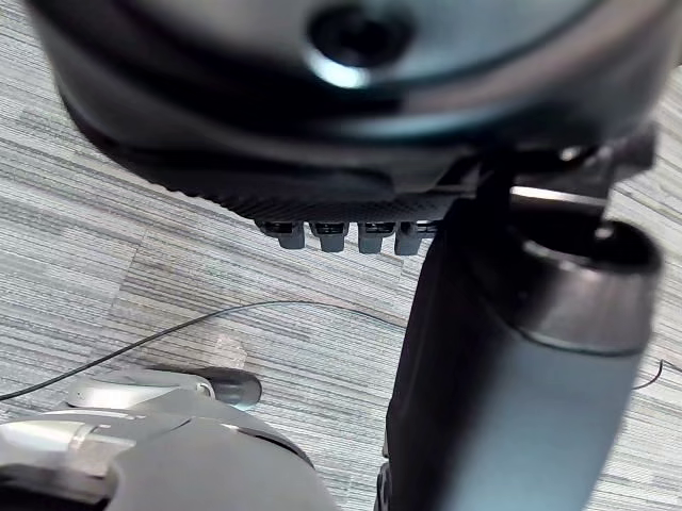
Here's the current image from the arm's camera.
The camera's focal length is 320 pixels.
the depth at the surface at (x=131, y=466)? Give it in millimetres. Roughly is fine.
136mm
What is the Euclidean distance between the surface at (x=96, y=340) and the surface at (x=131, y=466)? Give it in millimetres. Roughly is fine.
481mm
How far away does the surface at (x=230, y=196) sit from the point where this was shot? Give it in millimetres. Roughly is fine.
71mm
